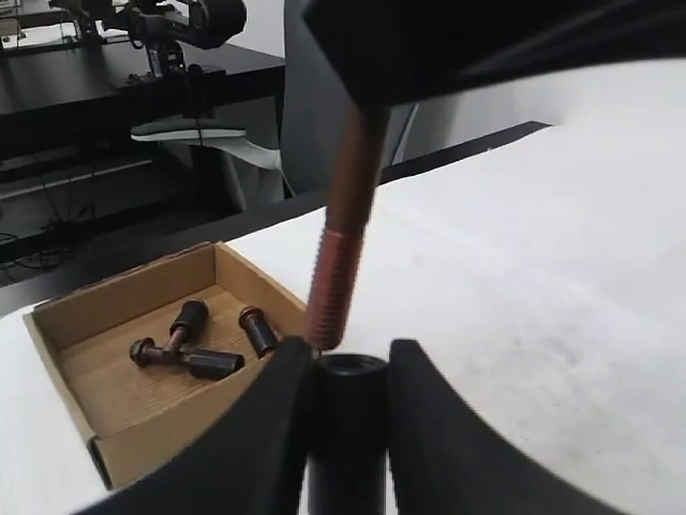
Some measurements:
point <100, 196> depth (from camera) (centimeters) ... 236
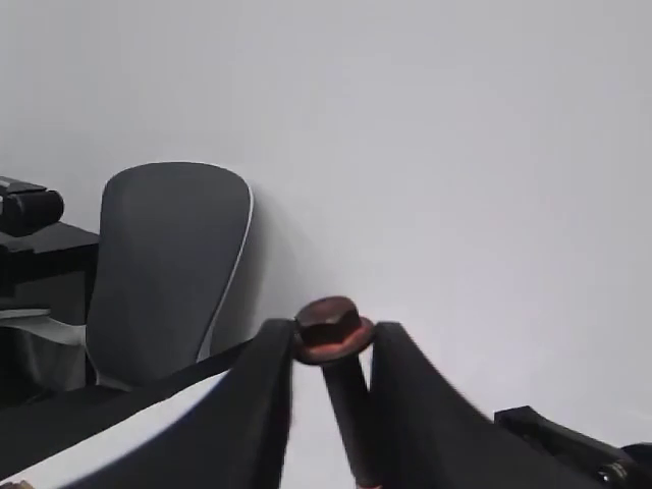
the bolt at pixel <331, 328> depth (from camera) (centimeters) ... 11
